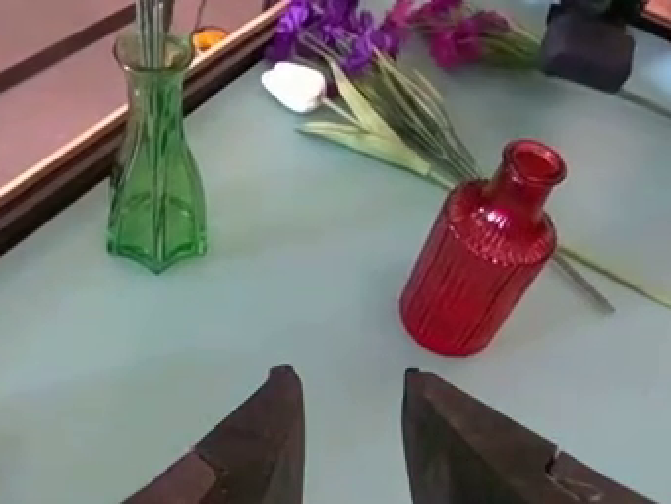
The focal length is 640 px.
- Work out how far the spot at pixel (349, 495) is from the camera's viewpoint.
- 305 mm from the camera.
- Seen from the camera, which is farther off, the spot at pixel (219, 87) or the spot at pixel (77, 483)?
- The spot at pixel (219, 87) is further.
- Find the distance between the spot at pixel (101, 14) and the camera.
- 2034 mm from the camera.
